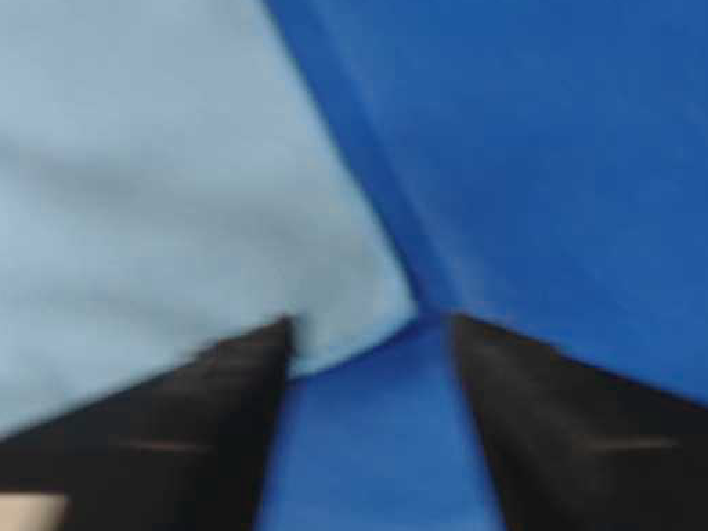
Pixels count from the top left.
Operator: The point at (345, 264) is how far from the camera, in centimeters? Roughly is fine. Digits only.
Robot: 28
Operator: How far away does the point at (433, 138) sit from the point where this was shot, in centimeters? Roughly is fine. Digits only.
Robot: 30
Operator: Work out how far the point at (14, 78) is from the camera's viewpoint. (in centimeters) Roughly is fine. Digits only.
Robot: 30
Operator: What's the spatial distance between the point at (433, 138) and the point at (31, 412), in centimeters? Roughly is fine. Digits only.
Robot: 15
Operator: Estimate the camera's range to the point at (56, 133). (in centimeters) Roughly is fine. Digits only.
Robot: 30
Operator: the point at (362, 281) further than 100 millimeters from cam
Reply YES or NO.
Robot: YES
